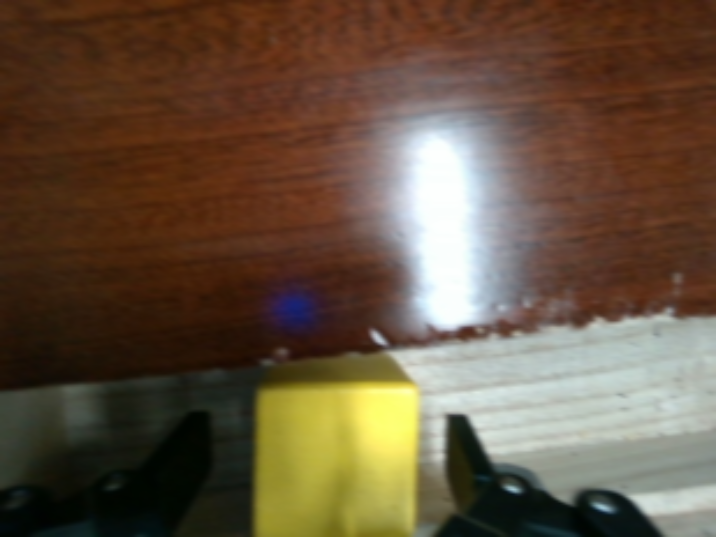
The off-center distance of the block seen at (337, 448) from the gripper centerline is 0.3 centimetres right.
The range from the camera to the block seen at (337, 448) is 13.0 centimetres.
